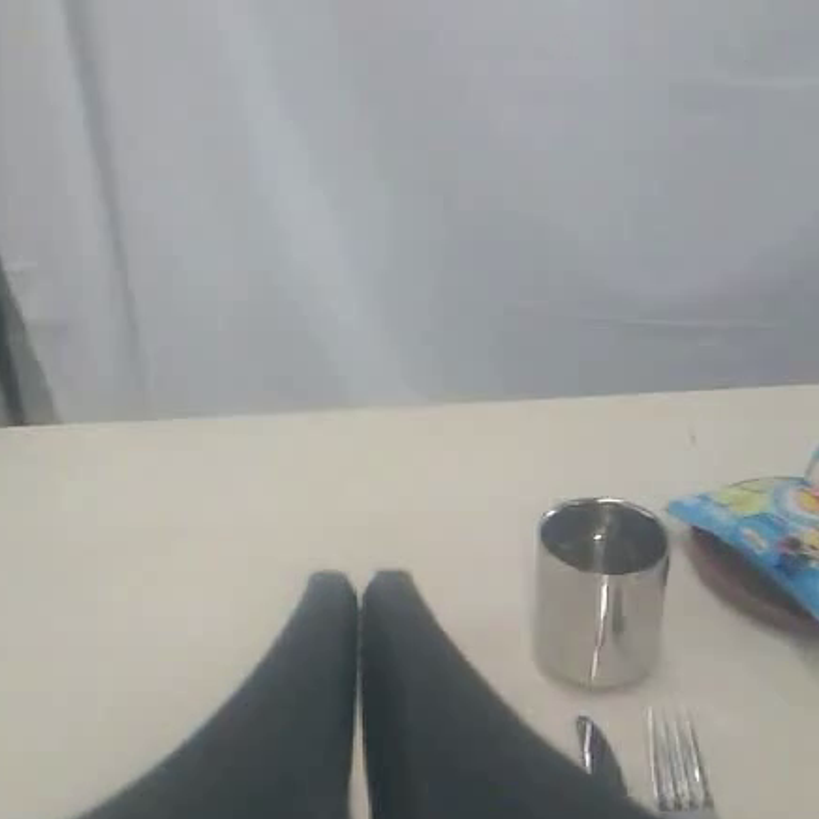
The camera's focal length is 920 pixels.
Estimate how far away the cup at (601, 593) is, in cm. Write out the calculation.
Real size ≈ 10.0 cm
Endpoints: (598, 688), (605, 499)
Size in the image = √((605 - 598)² + (688 - 499)²) = 189 px
Distance from the camera = focal length × real size / size in the image = 920 × 10.0 / 189 = 48.7 cm
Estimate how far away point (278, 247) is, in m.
1.087
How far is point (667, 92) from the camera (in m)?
1.013
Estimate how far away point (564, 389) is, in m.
1.199
